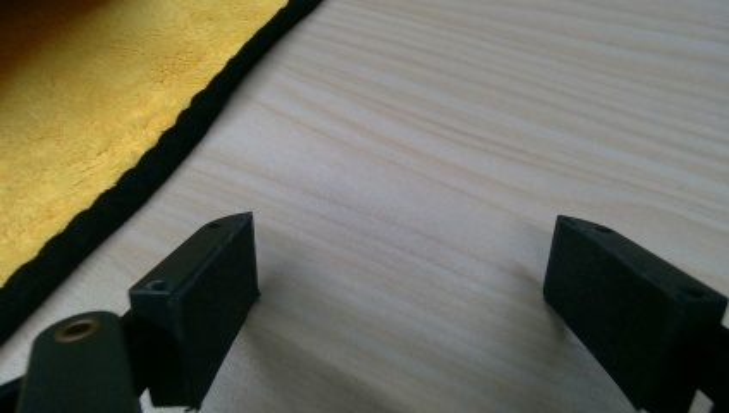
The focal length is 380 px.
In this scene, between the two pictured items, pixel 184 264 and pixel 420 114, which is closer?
pixel 184 264

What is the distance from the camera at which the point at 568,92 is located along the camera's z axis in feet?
0.459

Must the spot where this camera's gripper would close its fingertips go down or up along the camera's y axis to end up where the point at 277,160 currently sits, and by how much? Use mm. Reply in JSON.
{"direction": "up", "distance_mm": 22}

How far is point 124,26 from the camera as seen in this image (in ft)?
0.519

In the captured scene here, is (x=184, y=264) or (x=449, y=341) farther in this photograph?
(x=449, y=341)

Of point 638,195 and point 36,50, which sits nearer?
point 638,195

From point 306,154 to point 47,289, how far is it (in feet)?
0.275

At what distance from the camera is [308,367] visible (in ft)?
0.309

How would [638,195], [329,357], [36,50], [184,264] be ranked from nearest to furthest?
[184,264] < [329,357] < [638,195] < [36,50]

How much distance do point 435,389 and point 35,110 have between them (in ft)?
0.538

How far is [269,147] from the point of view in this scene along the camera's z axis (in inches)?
5.05

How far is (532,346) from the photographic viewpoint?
97 millimetres

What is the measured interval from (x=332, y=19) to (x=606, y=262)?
14.2 centimetres

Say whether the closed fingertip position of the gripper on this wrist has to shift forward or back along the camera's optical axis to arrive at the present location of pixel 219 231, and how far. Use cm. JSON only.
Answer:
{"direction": "back", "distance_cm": 3.7}

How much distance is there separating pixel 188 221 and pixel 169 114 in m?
0.045

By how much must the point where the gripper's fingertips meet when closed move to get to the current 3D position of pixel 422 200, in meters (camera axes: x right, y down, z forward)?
(0.009, -0.008, 0.005)

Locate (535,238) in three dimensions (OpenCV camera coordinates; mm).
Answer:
(51, 10, 111)

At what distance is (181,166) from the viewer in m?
0.125

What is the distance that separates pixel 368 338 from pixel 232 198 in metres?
0.060

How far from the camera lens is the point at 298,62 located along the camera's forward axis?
0.148 meters

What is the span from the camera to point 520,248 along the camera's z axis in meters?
0.110

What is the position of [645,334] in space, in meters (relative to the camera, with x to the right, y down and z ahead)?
(0.047, 0.021, 0.062)

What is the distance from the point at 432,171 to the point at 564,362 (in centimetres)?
6.5

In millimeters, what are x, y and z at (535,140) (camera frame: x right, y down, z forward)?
(59, -23, 129)

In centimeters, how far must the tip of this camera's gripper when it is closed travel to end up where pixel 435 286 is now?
2.1

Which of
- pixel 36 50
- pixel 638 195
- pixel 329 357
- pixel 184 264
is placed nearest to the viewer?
pixel 184 264

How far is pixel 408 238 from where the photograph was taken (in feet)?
0.365
